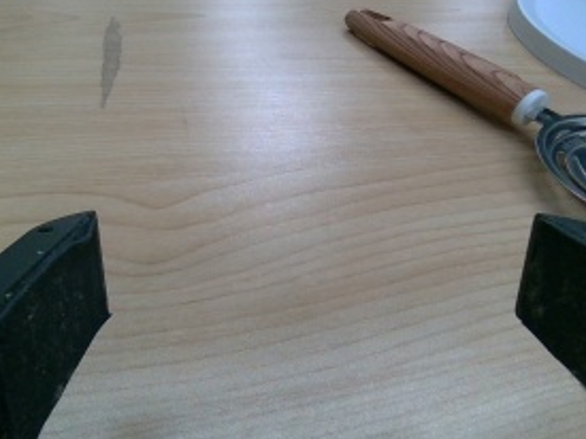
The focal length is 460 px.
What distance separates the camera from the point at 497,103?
21.7cm

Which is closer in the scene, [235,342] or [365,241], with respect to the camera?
[235,342]

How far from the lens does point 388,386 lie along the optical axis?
0.129 metres

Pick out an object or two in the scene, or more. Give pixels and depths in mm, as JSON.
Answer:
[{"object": "measuring spoons", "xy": [561, 143], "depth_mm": 199}]

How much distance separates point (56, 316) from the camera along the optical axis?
0.075 meters

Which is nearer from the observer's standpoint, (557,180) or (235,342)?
(235,342)

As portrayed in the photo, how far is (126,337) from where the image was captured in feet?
0.425

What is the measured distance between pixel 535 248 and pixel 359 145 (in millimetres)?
118

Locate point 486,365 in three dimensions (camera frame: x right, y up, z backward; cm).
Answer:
(5.6, -4.3, -13.7)

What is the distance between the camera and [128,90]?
21.5 cm

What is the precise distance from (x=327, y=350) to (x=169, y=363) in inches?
1.77

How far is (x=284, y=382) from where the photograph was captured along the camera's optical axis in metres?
0.126

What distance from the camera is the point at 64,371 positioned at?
78 millimetres

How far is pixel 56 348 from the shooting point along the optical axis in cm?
7.5

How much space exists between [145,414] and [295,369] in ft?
0.136

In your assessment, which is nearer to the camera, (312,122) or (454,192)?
(454,192)

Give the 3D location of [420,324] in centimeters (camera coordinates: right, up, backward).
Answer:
(3.9, -3.3, -14.4)

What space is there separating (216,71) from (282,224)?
0.109 m
